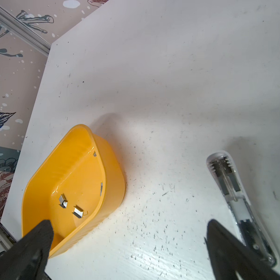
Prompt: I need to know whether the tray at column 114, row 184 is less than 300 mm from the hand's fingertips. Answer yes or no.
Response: yes

